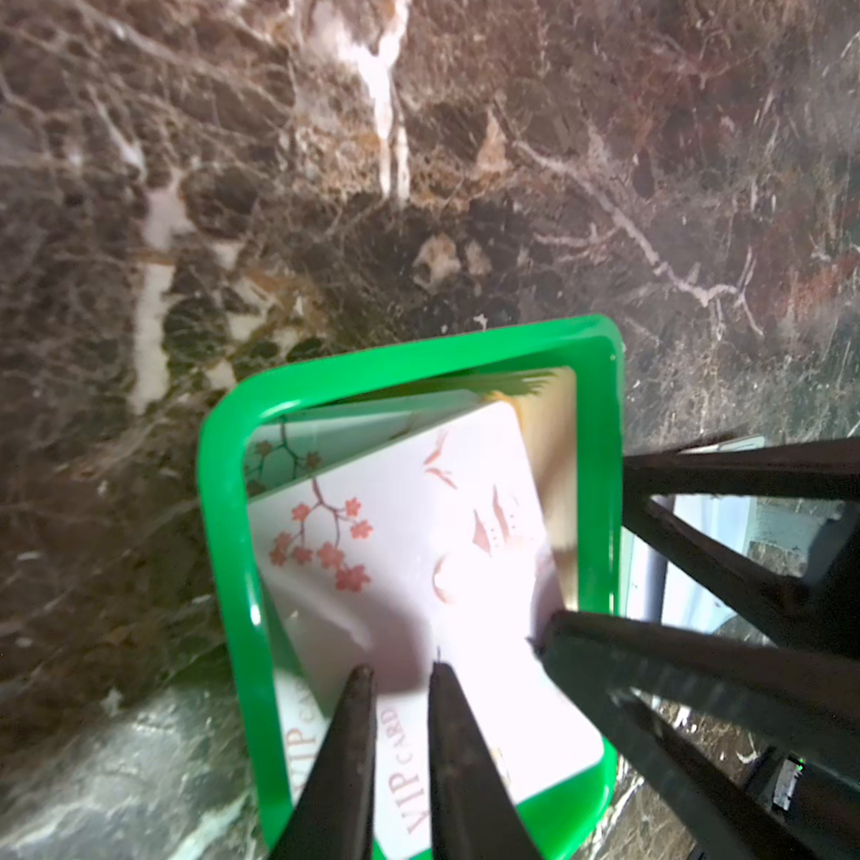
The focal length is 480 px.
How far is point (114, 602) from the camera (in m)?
0.092
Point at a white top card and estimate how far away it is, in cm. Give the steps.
Pixel: (404, 545)
Endpoints: (310, 686), (557, 585)
Apparent size = sqrt((557 - 310)^2 + (686 - 585)^2) = 267 px
True size: about 5.4 cm
Depth = focal length * true size / apparent size = 480 * 5.4 / 267 = 9.7 cm
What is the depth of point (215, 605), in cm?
10.4
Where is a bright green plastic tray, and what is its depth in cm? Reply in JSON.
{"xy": [580, 345], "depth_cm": 11.0}
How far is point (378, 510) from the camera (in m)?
0.089
